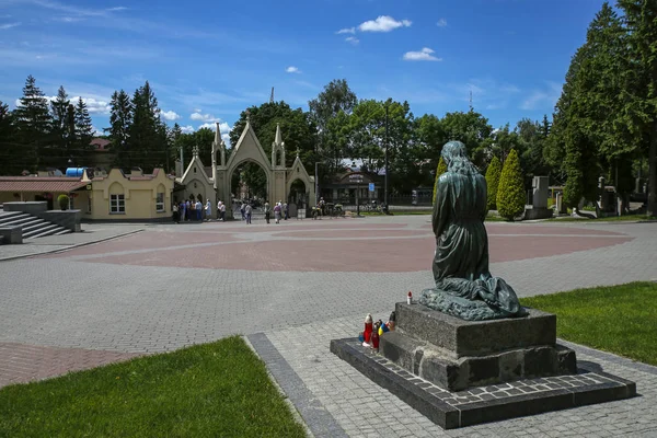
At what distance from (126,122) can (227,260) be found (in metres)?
58.0

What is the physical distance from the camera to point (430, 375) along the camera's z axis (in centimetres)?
537

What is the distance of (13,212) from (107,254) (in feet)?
40.2

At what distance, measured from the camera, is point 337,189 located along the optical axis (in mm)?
65062

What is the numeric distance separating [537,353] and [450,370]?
1065 millimetres

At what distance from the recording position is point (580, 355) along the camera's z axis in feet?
22.2

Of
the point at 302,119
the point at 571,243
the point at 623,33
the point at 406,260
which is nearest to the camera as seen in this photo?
the point at 406,260

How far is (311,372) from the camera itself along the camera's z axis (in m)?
6.25

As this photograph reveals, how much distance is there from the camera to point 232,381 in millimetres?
5832

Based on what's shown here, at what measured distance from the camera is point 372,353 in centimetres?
652

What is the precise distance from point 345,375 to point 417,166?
6022 centimetres

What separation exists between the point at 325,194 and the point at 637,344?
58602mm

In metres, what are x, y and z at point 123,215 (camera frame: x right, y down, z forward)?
(-14.69, -0.27, 37.62)

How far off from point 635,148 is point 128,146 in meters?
55.9

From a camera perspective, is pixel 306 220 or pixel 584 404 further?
pixel 306 220

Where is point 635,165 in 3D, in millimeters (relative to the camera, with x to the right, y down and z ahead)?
(43330, -7492, 74188)

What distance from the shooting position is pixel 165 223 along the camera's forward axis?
3694 centimetres

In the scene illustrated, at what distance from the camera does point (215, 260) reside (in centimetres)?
1683

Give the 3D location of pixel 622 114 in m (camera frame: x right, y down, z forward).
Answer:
(18.54, -6.59, 33.16)

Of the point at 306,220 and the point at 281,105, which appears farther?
the point at 281,105

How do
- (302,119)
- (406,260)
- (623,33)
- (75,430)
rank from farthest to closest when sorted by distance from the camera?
(302,119), (623,33), (406,260), (75,430)

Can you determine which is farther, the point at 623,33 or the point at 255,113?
the point at 255,113

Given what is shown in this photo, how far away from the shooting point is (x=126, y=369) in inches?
251
